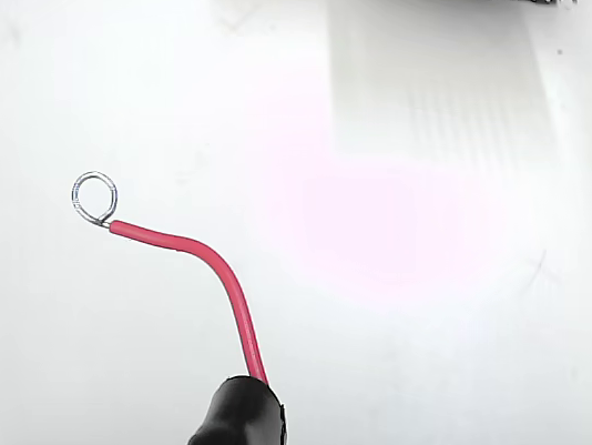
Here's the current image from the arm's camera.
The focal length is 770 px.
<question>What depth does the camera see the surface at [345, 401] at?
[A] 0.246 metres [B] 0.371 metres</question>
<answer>A</answer>
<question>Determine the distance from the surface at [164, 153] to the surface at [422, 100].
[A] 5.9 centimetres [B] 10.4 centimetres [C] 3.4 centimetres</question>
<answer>B</answer>
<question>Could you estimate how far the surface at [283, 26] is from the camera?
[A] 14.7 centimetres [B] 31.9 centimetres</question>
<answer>B</answer>
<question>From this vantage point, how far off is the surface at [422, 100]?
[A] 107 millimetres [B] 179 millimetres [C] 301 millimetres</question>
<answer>C</answer>
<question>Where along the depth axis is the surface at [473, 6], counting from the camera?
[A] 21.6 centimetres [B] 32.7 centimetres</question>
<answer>B</answer>
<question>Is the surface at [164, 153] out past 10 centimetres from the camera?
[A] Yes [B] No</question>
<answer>A</answer>
